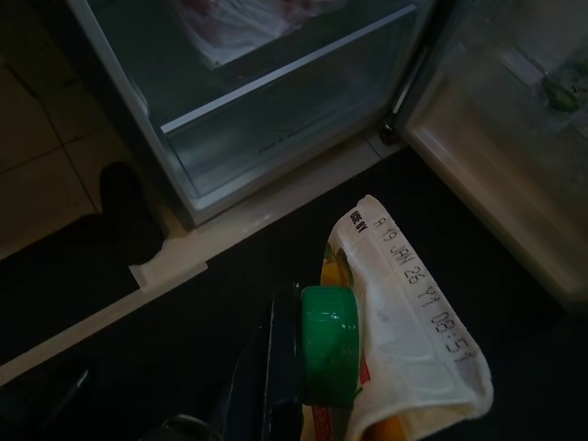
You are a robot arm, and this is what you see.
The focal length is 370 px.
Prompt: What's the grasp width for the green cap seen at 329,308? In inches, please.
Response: Just about 0.5 in.

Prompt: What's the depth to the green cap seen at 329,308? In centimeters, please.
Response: About 8.6 cm.

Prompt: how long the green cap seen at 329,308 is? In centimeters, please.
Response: around 2.6 cm

